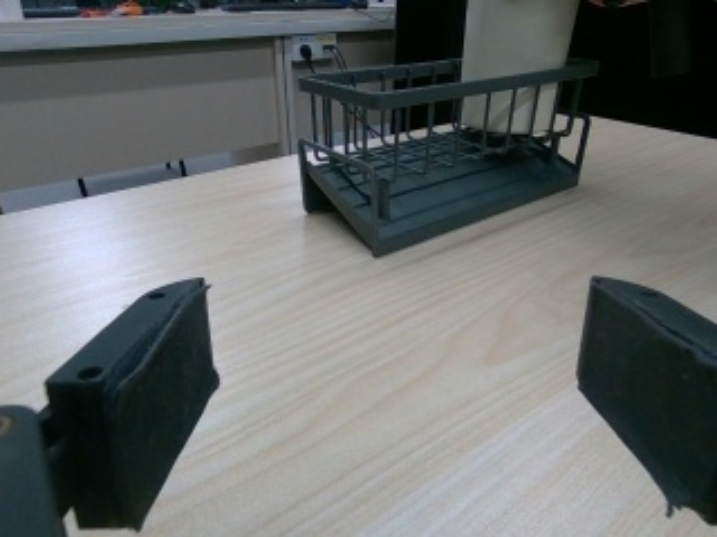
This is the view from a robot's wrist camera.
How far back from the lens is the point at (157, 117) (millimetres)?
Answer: around 1501 millimetres
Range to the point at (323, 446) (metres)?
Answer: around 0.188 metres
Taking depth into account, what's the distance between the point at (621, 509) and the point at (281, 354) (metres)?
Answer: around 0.151 metres
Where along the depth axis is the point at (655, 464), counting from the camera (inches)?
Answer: around 3.1 inches
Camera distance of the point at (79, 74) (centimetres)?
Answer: around 133.1 centimetres
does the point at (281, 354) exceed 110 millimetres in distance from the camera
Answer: yes
